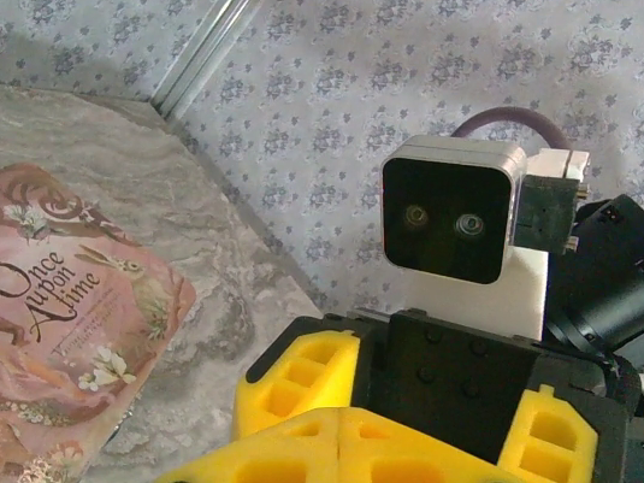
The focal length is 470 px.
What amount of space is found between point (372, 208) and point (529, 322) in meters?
0.56

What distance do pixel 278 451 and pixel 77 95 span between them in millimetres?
700

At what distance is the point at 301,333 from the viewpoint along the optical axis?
0.529ft

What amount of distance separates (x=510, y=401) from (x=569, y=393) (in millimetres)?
26

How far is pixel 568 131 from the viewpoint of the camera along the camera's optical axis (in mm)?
604

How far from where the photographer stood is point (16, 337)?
0.28 metres

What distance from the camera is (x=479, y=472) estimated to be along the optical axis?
6.4cm

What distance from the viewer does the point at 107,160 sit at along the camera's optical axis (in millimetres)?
599

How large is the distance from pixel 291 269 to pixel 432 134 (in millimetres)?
315

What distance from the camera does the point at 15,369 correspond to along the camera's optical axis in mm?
272

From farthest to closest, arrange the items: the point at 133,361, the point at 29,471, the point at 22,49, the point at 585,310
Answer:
the point at 22,49 → the point at 133,361 → the point at 29,471 → the point at 585,310

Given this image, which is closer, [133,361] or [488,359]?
[488,359]

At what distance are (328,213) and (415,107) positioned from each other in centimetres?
20.9

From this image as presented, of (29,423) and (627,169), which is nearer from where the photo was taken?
(29,423)

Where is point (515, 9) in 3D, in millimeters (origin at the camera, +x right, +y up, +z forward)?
(248, 297, 605)

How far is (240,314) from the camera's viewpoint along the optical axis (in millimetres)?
579

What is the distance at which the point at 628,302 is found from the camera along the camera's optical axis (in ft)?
0.64

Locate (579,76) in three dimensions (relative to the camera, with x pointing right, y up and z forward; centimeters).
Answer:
(32.4, 20.7, 58.9)

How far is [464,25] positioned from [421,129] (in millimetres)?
143

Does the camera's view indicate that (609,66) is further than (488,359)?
Yes

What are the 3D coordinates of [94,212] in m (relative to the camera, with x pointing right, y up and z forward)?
(-0.191, 0.024, 0.400)

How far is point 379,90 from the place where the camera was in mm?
693

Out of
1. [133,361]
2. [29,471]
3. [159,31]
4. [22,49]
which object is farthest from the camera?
[159,31]
